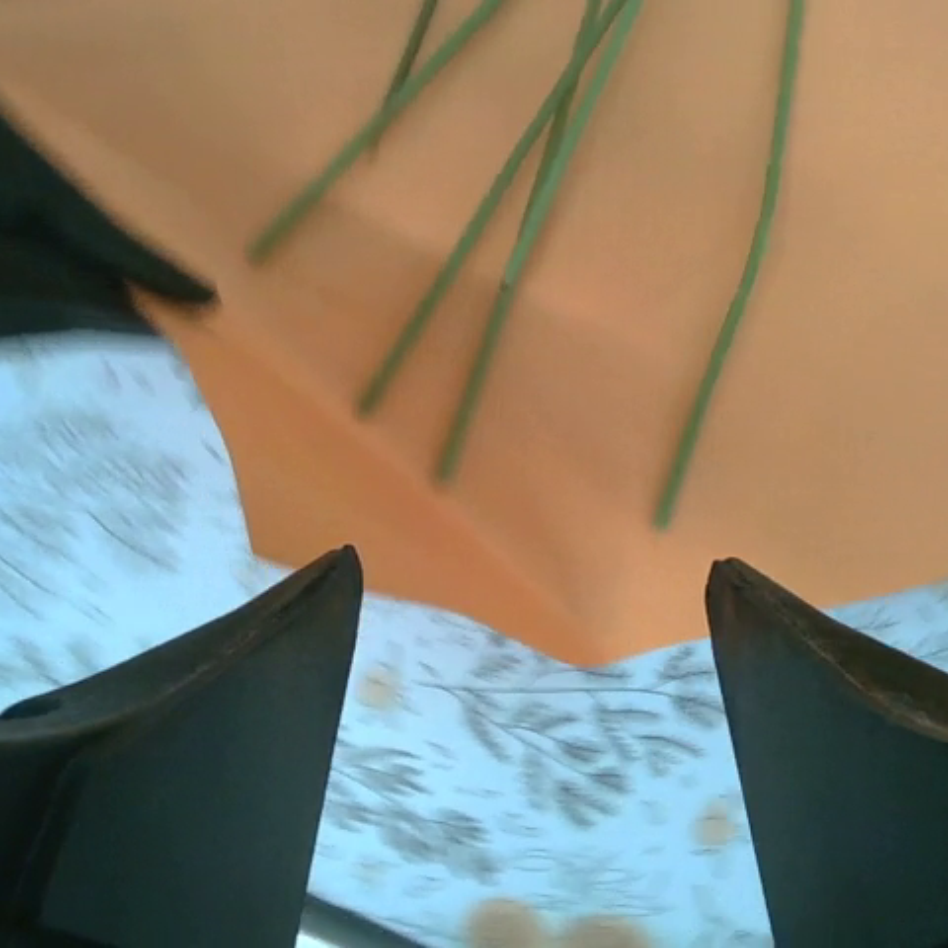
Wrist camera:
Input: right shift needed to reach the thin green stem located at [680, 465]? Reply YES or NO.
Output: YES.
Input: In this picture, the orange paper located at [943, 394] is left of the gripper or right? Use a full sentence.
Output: Horizontally, the orange paper located at [943, 394] is offset from the gripper to the right.
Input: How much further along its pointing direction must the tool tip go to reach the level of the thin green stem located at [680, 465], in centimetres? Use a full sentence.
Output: Along the tool axis, the thin green stem located at [680, 465] sits beyond the tool tip by 11.0 cm.
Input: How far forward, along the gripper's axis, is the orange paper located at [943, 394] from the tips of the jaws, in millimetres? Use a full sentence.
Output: Only counting the approach direction, the orange paper located at [943, 394] is forward of the fingertip plane by 135 mm.
